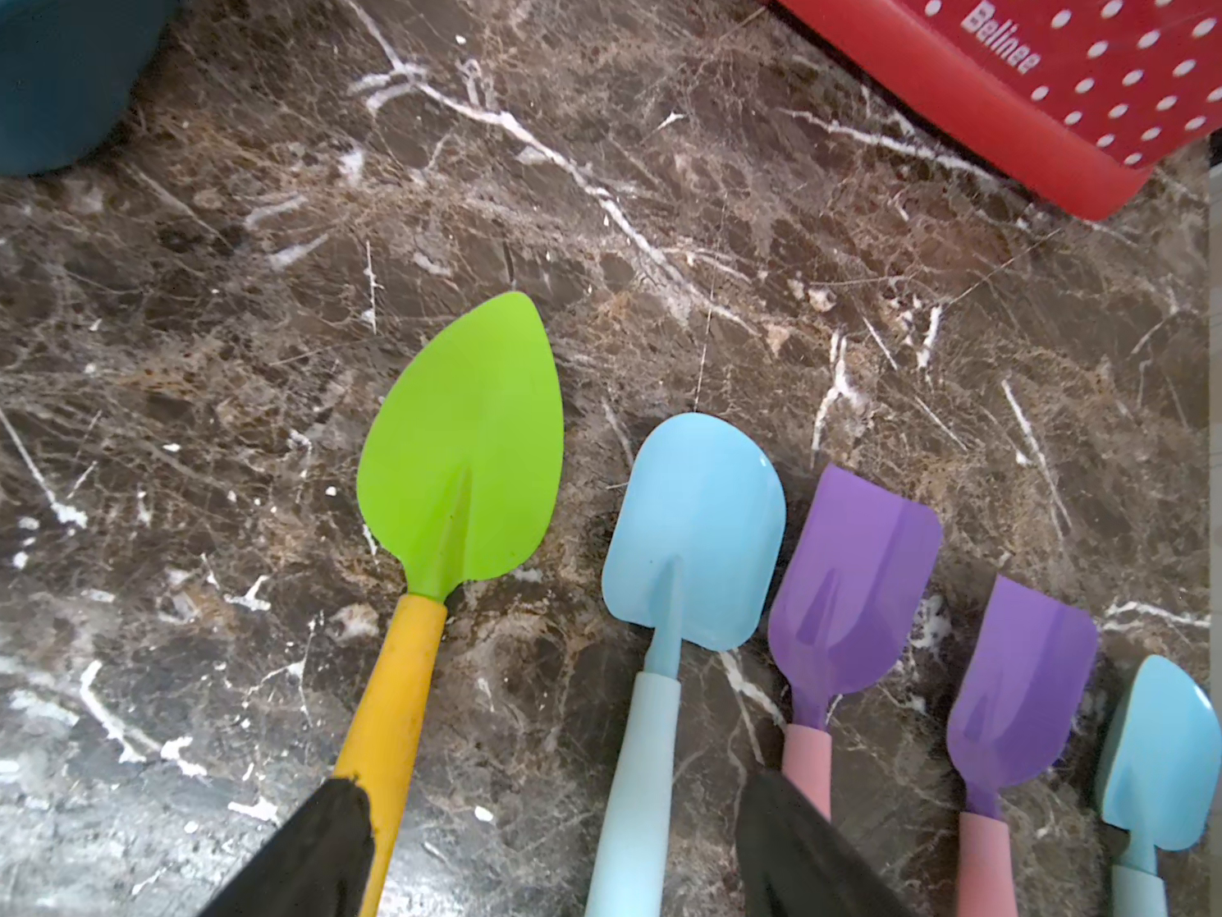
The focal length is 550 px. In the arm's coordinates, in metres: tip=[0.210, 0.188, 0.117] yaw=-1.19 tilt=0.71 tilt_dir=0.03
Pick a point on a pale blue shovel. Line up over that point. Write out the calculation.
Pale blue shovel: at (1161, 757)
Going straight down, the gripper lands at: (472, 698)
Error right in the image: about 0.344 m
Error up in the image: about -0.036 m
Image right, in the arm's axes = (cos(yaw), sin(yaw)) = (cos(-1.19), sin(-1.19)) = (0.372, -0.928)
Image up, in the arm's axes = (-sin(yaw), cos(yaw)) = (0.928, 0.372)
Move = error right * image right + error up * image up = 0.344 * (0.372, -0.928) + (-0.036) * (0.928, 0.372) = (0.095, -0.333) m
Target = tip + move = (0.210, 0.188) + (0.095, -0.333) = (0.305, -0.145) m
Distance to move = sqrt(0.095^2 + (-0.333)^2) = 0.346 m
Lined up already (within 0.02 m)? 0.346 >= 0.02, so no
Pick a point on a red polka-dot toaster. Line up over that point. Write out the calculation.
Red polka-dot toaster: at (1068, 87)
Going straight down, the gripper lands at: (472, 698)
Error right in the image: about 0.280 m
Error up in the image: about 0.270 m
Image right, in the arm's axes = (cos(yaw), sin(yaw)) = (cos(-1.19), sin(-1.19)) = (0.372, -0.928)
Image up, in the arm's axes = (-sin(yaw), cos(yaw)) = (0.928, 0.372)
Move = error right * image right + error up * image up = 0.280 * (0.372, -0.928) + 0.270 * (0.928, 0.372) = (0.355, -0.159) m
Target = tip + move = (0.210, 0.188) + (0.355, -0.159) = (0.565, 0.029) m
Distance to move = sqrt(0.355^2 + (-0.159)^2) = 0.389 m
Lined up already (within 0.02 m)? 0.389 >= 0.02, so no
